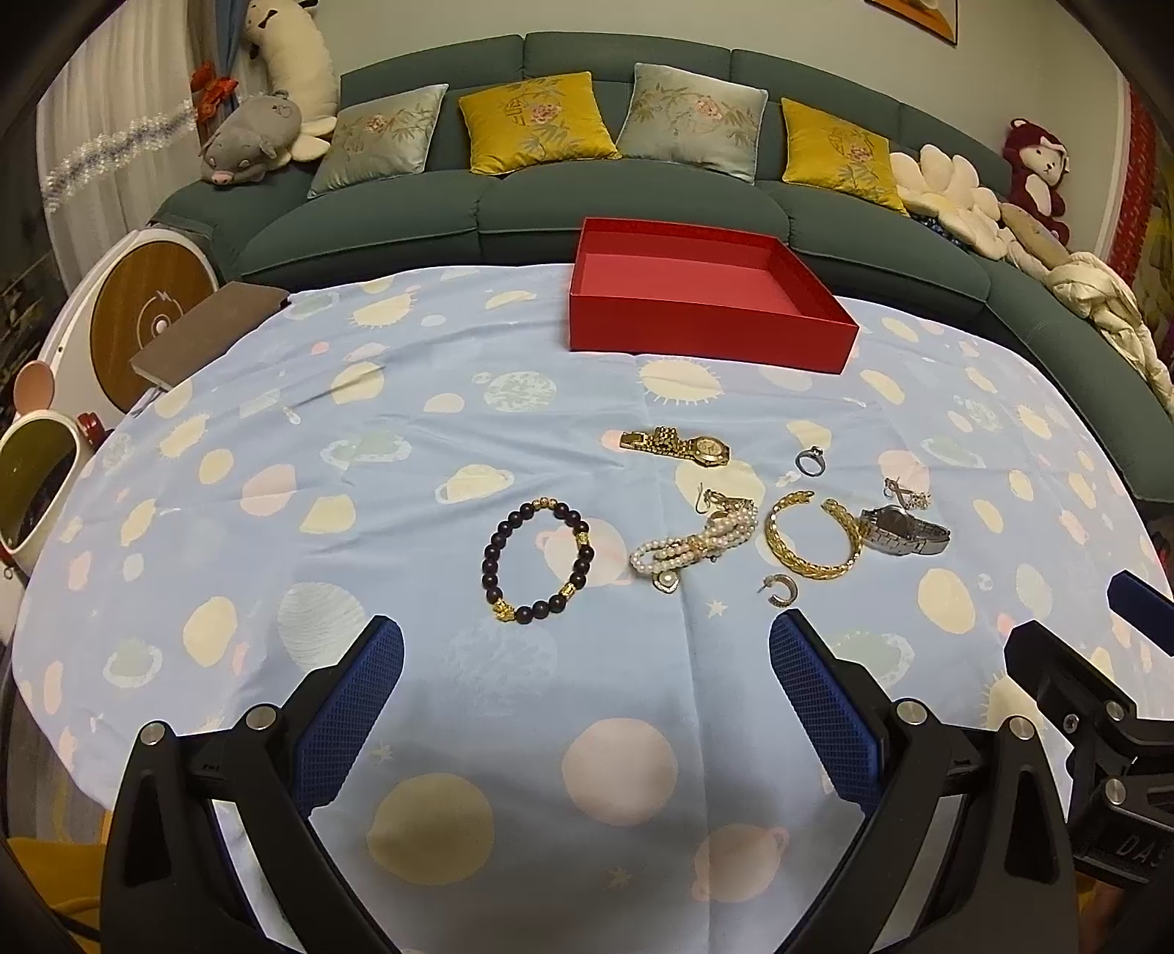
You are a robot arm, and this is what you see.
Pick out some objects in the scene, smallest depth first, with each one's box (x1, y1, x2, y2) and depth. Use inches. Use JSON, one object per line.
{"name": "dark beaded bracelet", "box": [482, 497, 595, 625], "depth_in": 8.2}
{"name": "silver wristwatch", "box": [858, 505, 950, 556], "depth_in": 8.7}
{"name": "pearl bracelet", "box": [629, 489, 757, 593], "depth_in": 8.7}
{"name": "gold bangle", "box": [765, 490, 862, 580], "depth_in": 8.8}
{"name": "gold wristwatch", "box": [619, 426, 730, 467], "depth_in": 10.9}
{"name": "red box", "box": [569, 218, 858, 374], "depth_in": 17.2}
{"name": "yellow pillow", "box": [782, 98, 908, 216], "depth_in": 37.0}
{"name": "yellow pillow", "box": [459, 72, 620, 175], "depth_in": 37.6}

